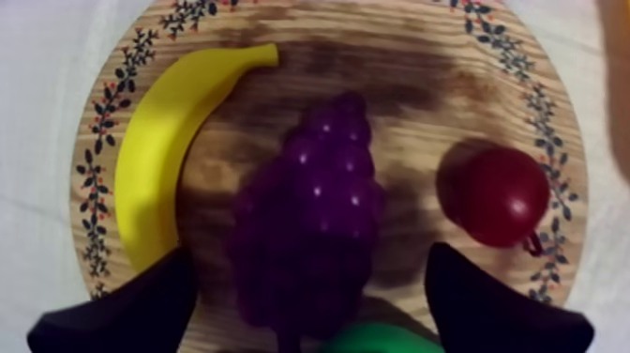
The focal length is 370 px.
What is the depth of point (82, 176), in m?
0.183
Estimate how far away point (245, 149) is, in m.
0.186
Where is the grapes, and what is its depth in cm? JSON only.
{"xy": [309, 225], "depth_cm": 13.9}
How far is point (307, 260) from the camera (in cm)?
14.0
